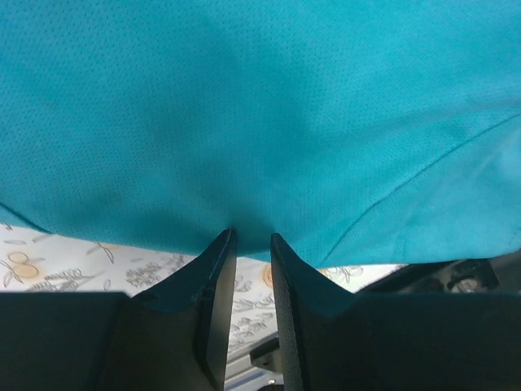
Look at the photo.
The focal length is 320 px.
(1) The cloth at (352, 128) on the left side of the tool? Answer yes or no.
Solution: no
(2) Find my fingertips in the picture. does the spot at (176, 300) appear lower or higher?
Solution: lower
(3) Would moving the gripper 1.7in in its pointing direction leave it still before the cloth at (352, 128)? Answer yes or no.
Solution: no
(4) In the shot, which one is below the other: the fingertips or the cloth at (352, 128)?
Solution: the fingertips
